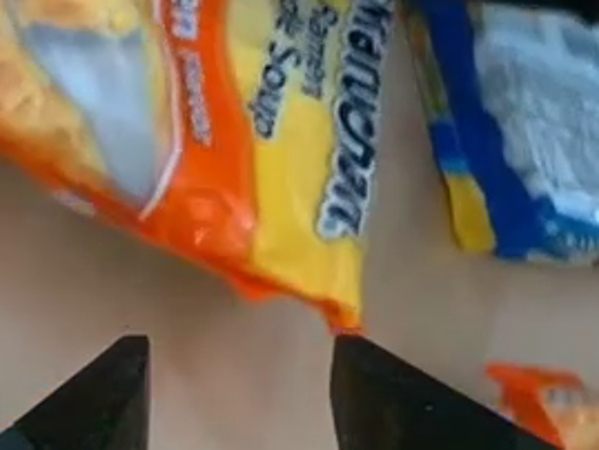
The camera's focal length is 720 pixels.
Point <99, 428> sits 0.07 m from the camera.
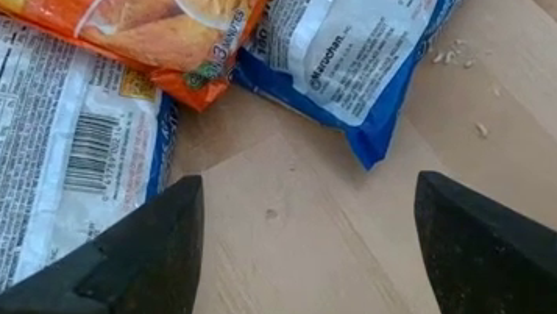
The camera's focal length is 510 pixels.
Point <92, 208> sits 0.17 m from the camera.
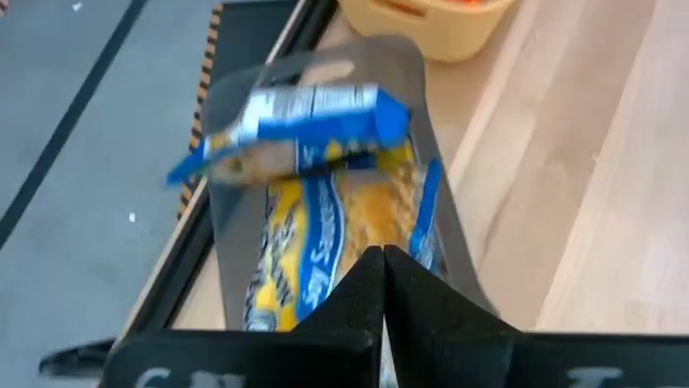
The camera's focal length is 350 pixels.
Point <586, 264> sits 0.24 m from the camera.
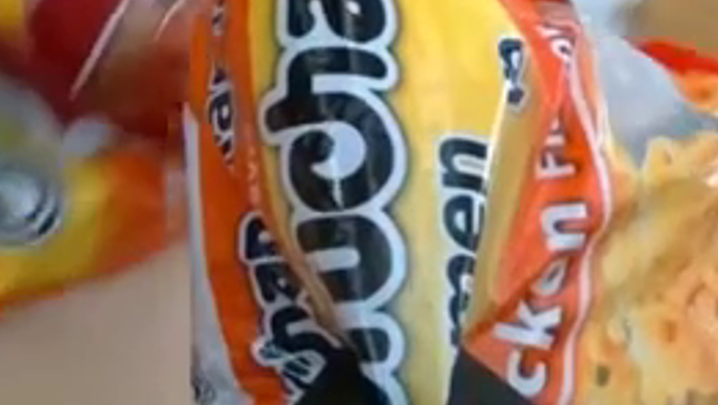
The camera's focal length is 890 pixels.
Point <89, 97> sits 0.19 m from the camera.
